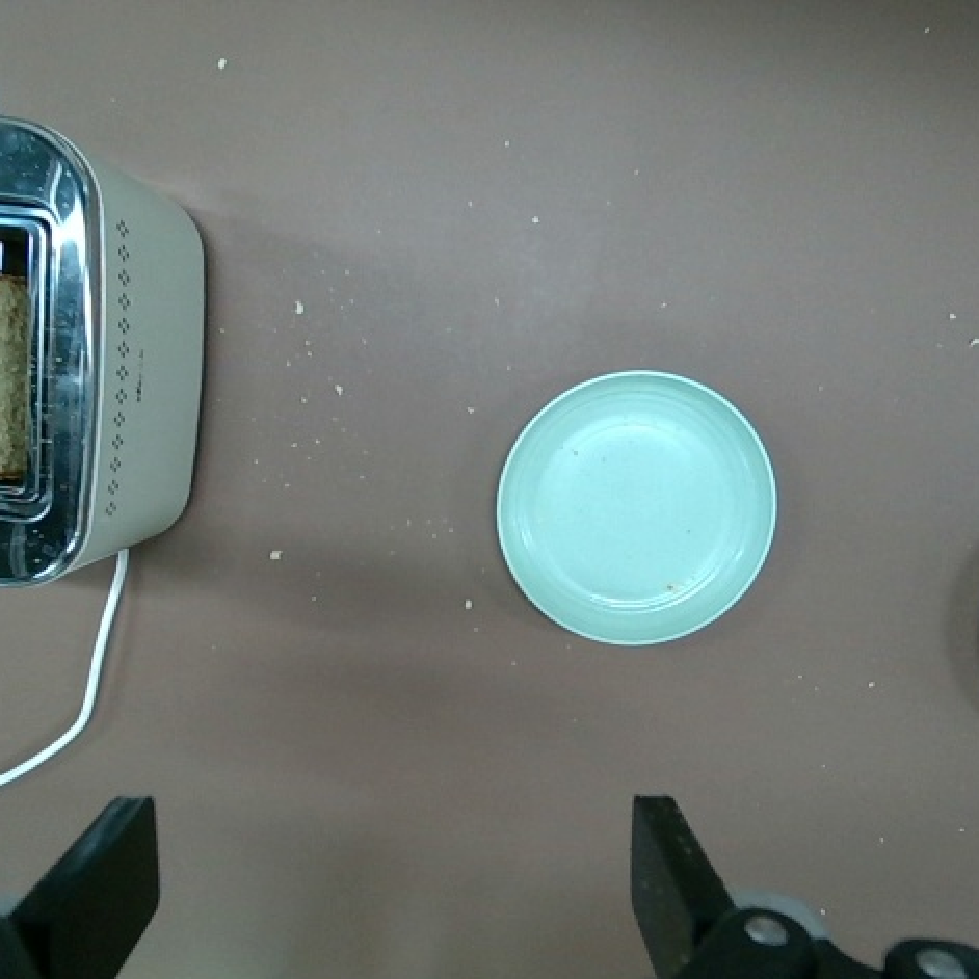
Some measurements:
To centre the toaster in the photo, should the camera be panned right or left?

left

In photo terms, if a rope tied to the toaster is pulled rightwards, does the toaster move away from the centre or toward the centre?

toward the centre

